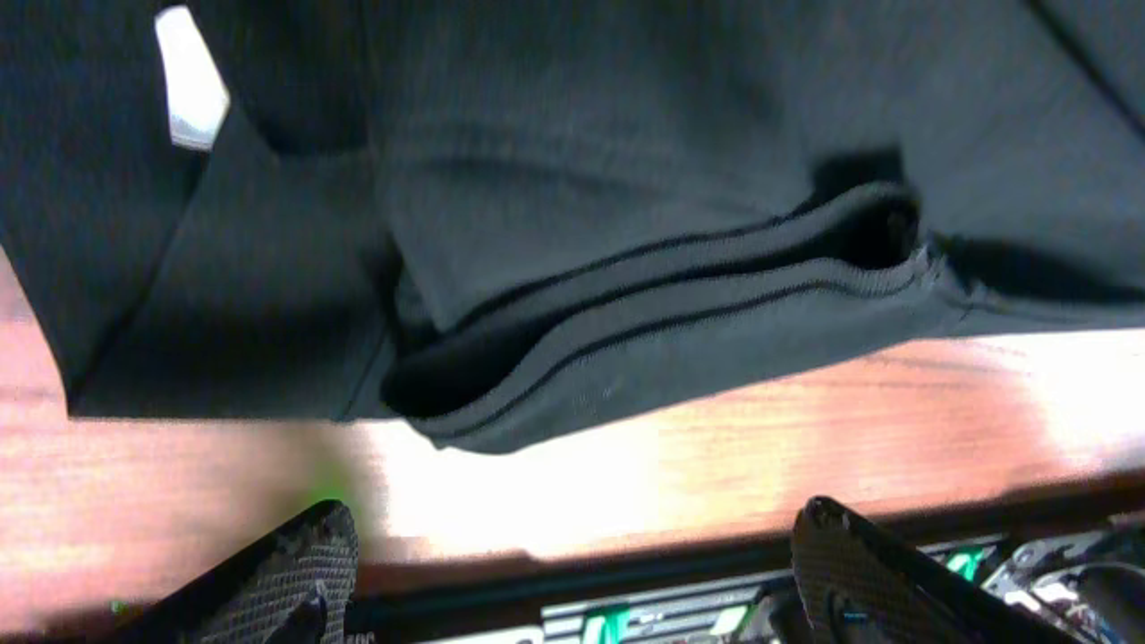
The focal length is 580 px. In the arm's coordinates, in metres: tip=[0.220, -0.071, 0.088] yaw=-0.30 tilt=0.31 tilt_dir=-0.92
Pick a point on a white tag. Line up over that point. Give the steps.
White tag: pixel (188, 81)
Going straight down, the gripper lands at: (489, 242)
Error right in the picture: about -0.065 m
Error up in the picture: about 0.050 m
Picture right, in the arm's axes = (cos(yaw), sin(yaw)) = (cos(-0.30), sin(-0.30)) = (0.955, -0.296)
Picture up, in the arm's axes = (-sin(yaw), cos(yaw)) = (0.296, 0.955)
Move = error right * picture right + error up * picture up = -0.065 * (0.955, -0.296) + 0.050 * (0.296, 0.955) = (-0.047, 0.067) m
Goal = tip + move = (0.220, -0.071) + (-0.047, 0.067) = (0.173, -0.004) m
Length of the move = sqrt((-0.047)^2 + 0.067^2) = 0.082 m
Lined up before moving (within 0.02 m)? 0.082 >= 0.02, so no
